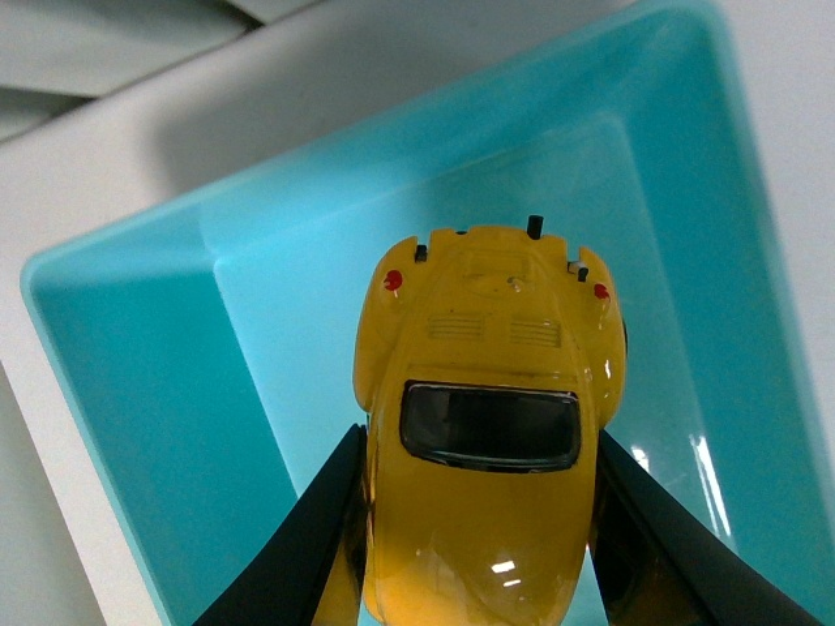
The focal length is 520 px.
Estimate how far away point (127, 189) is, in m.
0.287
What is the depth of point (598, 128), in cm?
23.3
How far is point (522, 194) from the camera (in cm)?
24.5
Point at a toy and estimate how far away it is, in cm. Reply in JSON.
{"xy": [483, 431], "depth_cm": 7.5}
